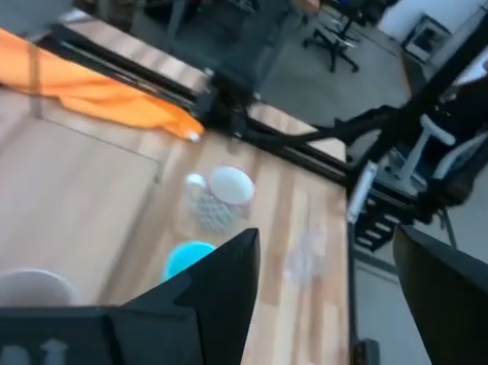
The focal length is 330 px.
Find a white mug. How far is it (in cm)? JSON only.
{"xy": [221, 201], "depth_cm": 52.4}
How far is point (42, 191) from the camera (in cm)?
45.5
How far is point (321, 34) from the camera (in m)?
3.330
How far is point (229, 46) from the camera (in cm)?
223.3
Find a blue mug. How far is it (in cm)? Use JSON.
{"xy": [189, 252], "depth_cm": 47.1}
